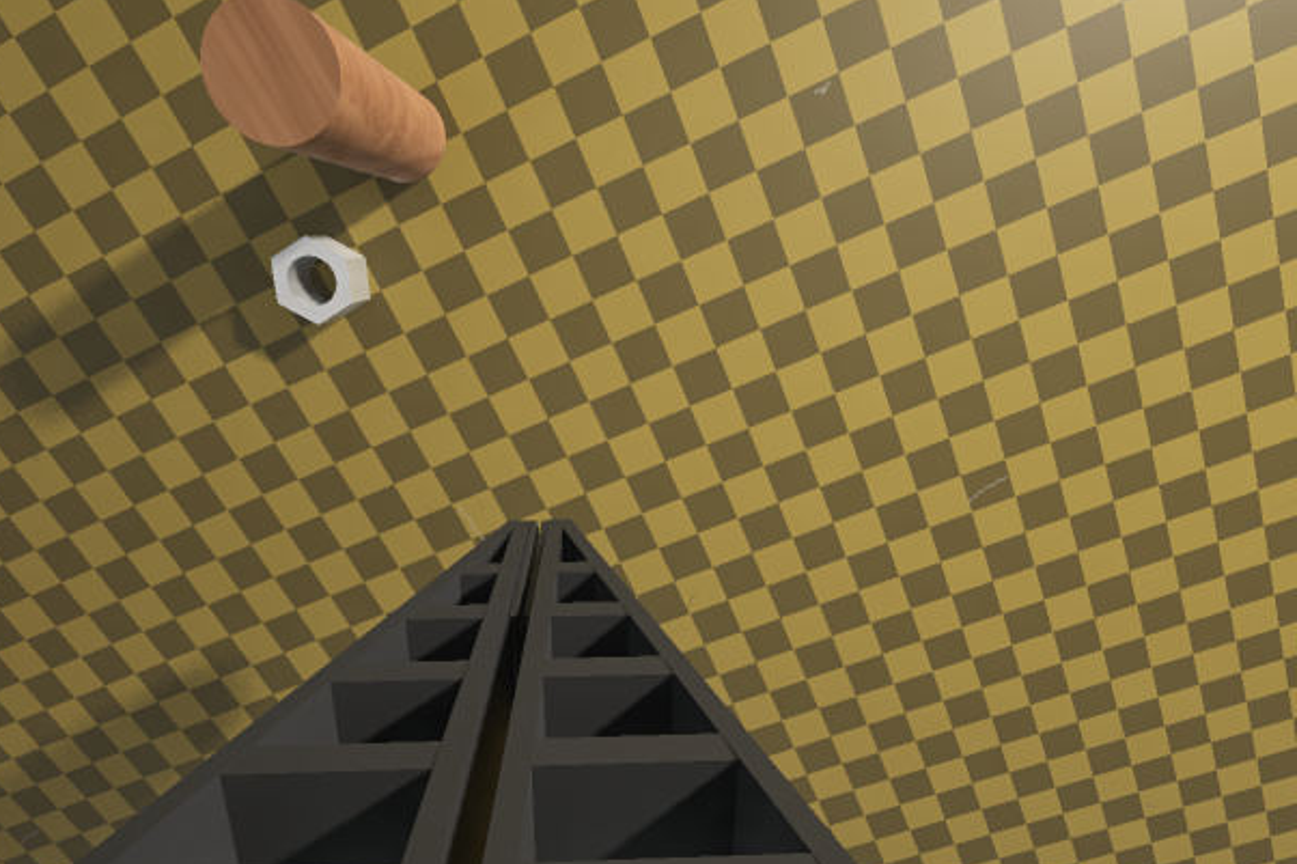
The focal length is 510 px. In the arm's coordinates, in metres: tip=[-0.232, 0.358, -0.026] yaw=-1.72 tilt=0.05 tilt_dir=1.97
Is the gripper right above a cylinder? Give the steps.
Cylinder: pixel (315, 89)
Going straight down, the gripper lands at: (569, 445)
Gap right in the picture ≈ -0.035 m
Gap up in the picture ≈ 0.082 m
Picture right, in the arm's axes = (cos(yaw), sin(yaw)) = (cos(-1.72), sin(-1.72)) = (-0.149, -0.989)
Picture up, in the arm's axes = (-sin(yaw), cos(yaw)) = (0.989, -0.149)
Move = gap right × picture right + gap up × picture up = -0.035 × (-0.149, -0.989) + 0.082 × (0.989, -0.149) = (0.086, 0.022) m
Target = tip + move = (-0.232, 0.358) + (0.086, 0.022) = (-0.146, 0.380) m
Distance to move = √(0.086² + 0.022²) = 0.089 m
Lined up (within 0.02 m)? 0.089 ≥ 0.02, so no
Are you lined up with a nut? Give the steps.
Nut: pixel (302, 287)
Going straight down, the gripper lands at: (569, 445)
Gap right in the picture ≈ -0.070 m
Gap up in the picture ≈ 0.046 m
Picture right, in the arm's axes = (cos(yaw), sin(yaw)) = (cos(-1.72), sin(-1.72)) = (-0.149, -0.989)
Picture up, in the arm's axes = (-sin(yaw), cos(yaw)) = (0.989, -0.149)
Move = gap right × picture right + gap up × picture up = -0.070 × (-0.149, -0.989) + 0.046 × (0.989, -0.149) = (0.056, 0.062) m
Target = tip + move = (-0.232, 0.358) + (0.056, 0.062) = (-0.176, 0.420) m
Distance to move = √(0.056² + 0.062²) = 0.084 m
Lined up (within 0.02 m)? 0.084 ≥ 0.02, so no
